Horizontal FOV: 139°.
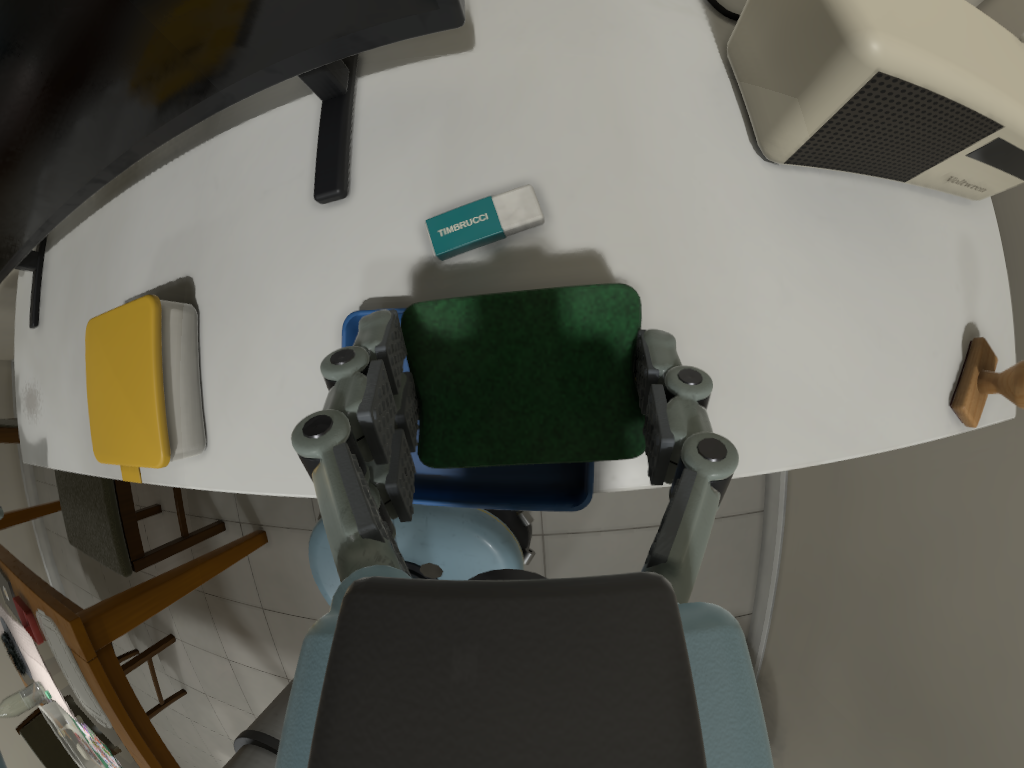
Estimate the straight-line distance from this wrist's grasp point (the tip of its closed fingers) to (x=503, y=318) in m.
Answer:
0.02

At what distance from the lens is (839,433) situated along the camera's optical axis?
0.20 m

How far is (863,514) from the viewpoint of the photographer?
0.55 metres

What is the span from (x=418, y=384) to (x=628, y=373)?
7.7 centimetres

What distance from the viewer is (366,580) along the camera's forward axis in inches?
1.40

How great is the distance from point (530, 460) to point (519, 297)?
6.1cm

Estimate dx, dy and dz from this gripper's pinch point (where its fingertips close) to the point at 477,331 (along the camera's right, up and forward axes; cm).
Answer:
(-1.6, 1.3, 1.0)

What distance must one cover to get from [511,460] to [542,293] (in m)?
0.06

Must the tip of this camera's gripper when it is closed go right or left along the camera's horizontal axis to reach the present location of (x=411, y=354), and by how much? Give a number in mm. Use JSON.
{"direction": "left", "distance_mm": 41}

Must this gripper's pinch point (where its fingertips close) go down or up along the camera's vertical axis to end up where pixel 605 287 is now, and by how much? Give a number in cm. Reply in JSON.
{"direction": "up", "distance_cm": 2.8}

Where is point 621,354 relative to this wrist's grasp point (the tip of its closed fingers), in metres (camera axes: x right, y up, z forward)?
(0.035, 0.004, 0.001)

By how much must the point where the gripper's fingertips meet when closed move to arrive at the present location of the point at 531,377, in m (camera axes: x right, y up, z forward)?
(0.004, -0.004, 0.009)

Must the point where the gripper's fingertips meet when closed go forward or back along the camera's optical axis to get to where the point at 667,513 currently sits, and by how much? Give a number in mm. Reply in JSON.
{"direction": "back", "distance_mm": 63}

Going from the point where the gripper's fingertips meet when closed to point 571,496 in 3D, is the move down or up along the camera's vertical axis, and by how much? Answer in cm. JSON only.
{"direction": "down", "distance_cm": 6.5}

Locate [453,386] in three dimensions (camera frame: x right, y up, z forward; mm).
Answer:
(-22, -1, 157)

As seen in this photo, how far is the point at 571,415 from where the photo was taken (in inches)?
6.01

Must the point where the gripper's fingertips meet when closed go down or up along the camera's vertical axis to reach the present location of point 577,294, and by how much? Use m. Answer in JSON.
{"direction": "up", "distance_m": 0.026}

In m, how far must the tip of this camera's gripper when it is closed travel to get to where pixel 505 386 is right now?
0.01

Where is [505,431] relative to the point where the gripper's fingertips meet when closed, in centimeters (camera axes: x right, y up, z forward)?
(-0.6, -2.4, 1.1)

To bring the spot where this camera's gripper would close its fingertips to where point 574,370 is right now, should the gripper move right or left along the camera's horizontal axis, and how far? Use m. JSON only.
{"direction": "right", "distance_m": 0.019}
